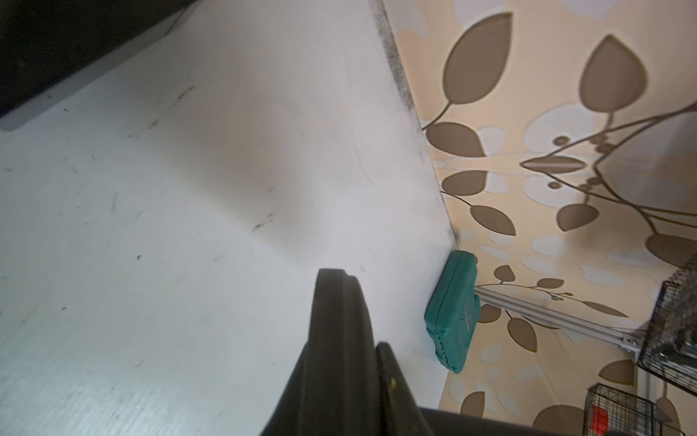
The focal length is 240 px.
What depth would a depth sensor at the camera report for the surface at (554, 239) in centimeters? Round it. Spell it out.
forty-nine centimetres
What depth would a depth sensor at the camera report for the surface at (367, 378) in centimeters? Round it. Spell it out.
seven centimetres
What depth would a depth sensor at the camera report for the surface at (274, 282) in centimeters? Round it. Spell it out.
twenty-two centimetres
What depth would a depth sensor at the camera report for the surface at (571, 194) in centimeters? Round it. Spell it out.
thirty-nine centimetres
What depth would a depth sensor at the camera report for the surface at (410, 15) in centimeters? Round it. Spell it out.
thirty-one centimetres
